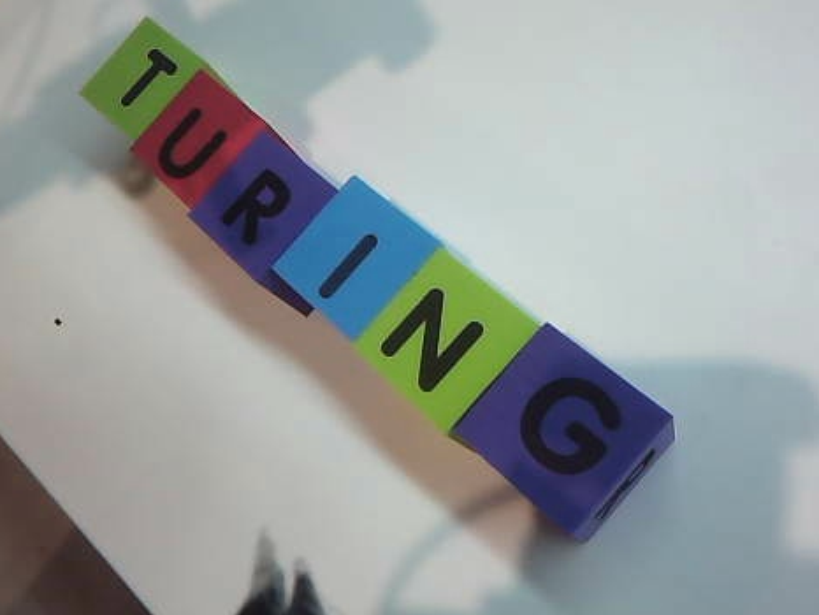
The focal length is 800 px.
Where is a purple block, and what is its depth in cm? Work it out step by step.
Pixel: (558, 424)
Endpoints: (517, 487), (616, 373)
Apparent size = √((616 − 517)² + (487 − 373)²) = 151 px
True size ≈ 4.9 cm
Distance from the camera = focal length × true size ÷ apparent size = 800 × 4.9 ÷ 151 = 26.0 cm
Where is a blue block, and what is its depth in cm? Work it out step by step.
Pixel: (362, 248)
Endpoints: (313, 303), (398, 209)
Apparent size = √((398 − 313)² + (303 − 209)²) = 127 px
True size ≈ 4.9 cm
Distance from the camera = focal length × true size ÷ apparent size = 800 × 4.9 ÷ 127 = 30.9 cm
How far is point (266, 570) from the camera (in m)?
0.33
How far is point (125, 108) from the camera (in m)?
0.38
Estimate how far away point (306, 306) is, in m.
0.35
